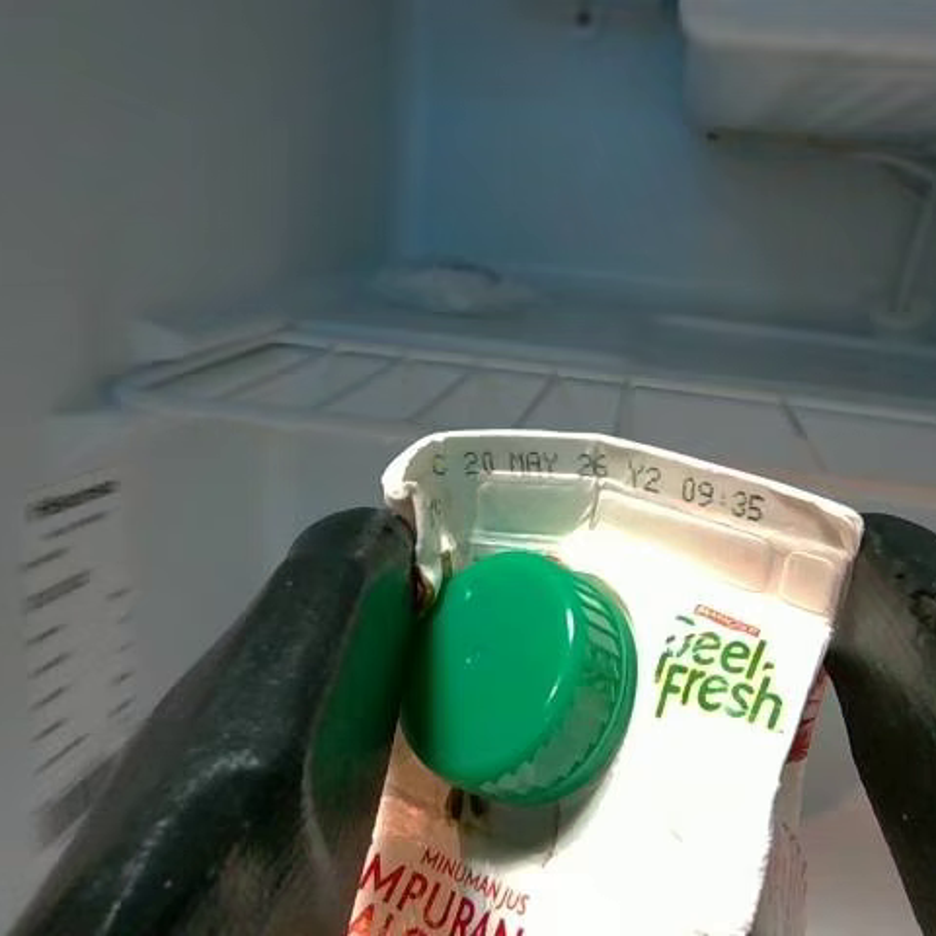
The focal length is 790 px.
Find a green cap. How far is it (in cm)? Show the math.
Location: (515, 710)
Opposite edges: (493, 798), (554, 562)
Span in the image = sqrt((554 - 493)^2 + (798 - 562)^2) = 244 px
Actual span ≈ 2.5 cm
Depth = focal length * actual span / span in the image = 790 * 2.5 / 244 = 8.1 cm
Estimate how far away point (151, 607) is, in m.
0.260
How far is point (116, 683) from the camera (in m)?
0.249
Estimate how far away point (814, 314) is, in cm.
40.7
